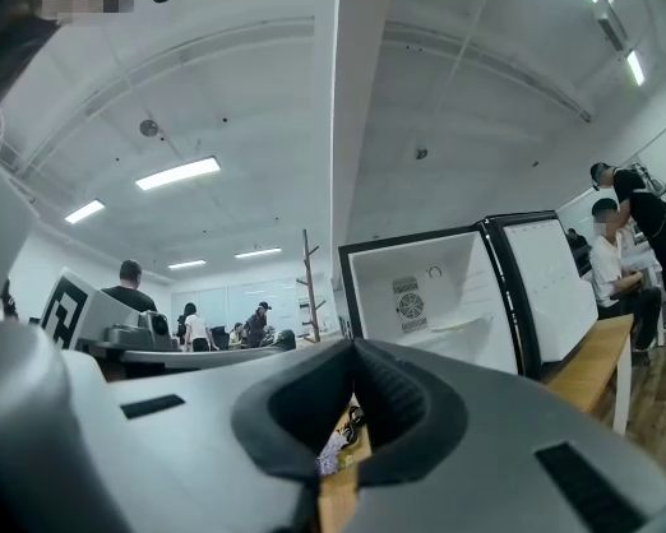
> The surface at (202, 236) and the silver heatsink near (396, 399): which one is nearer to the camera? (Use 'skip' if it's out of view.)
skip
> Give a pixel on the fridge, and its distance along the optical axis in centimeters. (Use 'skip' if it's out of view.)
(444, 295), 59 cm
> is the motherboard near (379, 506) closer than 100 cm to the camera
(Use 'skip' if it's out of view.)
skip
